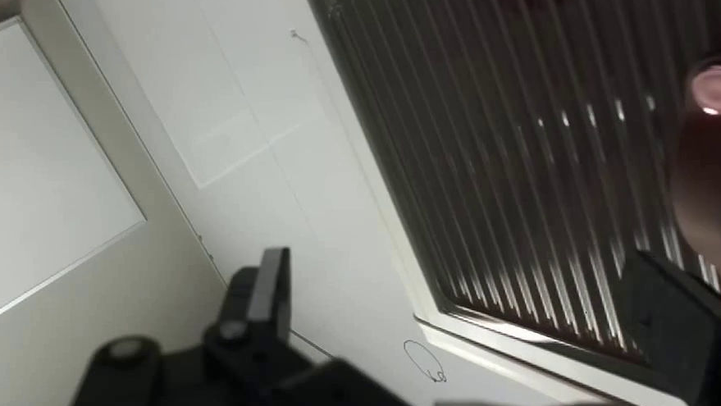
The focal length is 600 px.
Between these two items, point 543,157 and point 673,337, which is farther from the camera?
point 543,157

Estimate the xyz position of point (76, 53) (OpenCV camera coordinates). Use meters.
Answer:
(-0.995, -0.524, 2.074)

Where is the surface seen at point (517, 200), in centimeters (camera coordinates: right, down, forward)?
(7.0, -0.1, 27.3)

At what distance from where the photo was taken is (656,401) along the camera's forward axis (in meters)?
0.26

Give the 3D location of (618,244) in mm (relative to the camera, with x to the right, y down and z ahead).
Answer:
(101, 16, 241)

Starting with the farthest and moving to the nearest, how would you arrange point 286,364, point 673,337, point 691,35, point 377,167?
point 377,167 → point 691,35 → point 673,337 → point 286,364

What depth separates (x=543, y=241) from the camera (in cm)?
27.4

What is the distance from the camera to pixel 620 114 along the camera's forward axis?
0.21 meters

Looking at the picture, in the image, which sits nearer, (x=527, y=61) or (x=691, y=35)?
(x=691, y=35)

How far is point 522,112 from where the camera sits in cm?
24.2

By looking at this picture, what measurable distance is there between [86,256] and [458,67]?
2.21 m

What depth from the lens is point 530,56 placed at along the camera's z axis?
0.22m

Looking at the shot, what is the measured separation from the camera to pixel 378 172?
0.34m

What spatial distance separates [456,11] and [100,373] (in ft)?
0.63

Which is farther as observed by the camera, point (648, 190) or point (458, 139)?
point (458, 139)

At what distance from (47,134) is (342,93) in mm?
2107

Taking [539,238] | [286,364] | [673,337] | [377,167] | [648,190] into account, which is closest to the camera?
[286,364]

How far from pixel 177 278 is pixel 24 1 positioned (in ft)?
3.71

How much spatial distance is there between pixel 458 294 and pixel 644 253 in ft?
0.66

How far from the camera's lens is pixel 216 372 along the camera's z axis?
0.11 metres

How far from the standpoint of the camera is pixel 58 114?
2125 mm

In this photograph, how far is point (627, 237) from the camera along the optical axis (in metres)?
0.23

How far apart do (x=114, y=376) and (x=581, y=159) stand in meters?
0.19
